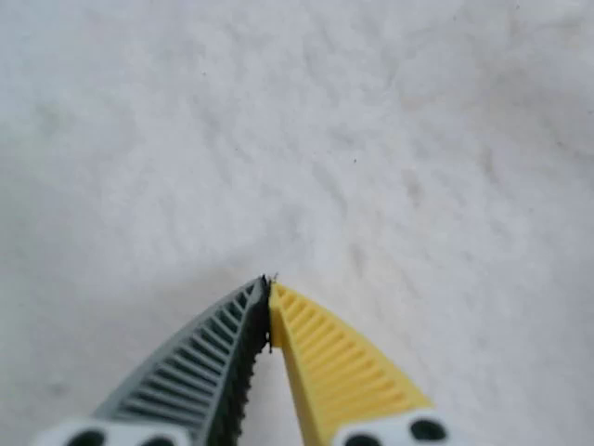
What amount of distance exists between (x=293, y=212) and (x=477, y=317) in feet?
0.239

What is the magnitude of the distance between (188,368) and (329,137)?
0.098 meters

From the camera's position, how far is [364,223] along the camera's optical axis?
0.151 metres

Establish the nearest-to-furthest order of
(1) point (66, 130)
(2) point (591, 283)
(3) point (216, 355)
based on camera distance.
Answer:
(3) point (216, 355) → (2) point (591, 283) → (1) point (66, 130)

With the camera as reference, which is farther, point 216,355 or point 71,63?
point 71,63

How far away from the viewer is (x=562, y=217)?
14.4cm

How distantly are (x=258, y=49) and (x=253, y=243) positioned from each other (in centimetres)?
7.7

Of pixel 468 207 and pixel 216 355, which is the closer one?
pixel 216 355

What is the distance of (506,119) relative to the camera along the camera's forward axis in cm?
15.3

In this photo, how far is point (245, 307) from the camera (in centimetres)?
11.9

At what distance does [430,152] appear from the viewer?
154 mm

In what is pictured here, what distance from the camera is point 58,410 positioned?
14.7 centimetres

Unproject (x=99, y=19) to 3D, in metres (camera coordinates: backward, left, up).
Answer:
(-0.170, 0.080, 0.083)

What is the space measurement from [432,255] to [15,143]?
163 millimetres

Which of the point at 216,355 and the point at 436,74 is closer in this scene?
the point at 216,355

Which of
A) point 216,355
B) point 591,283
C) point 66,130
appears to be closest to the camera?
point 216,355

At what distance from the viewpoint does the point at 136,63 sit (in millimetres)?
167

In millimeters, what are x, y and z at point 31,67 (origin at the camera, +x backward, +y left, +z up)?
(-169, 107, 63)

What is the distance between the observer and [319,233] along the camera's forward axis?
0.492 feet

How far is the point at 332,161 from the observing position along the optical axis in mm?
156

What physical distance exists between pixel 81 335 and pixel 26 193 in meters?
0.058

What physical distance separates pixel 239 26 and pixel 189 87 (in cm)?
3.1

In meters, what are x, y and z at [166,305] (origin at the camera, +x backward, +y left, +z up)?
(-0.151, 0.047, -0.029)
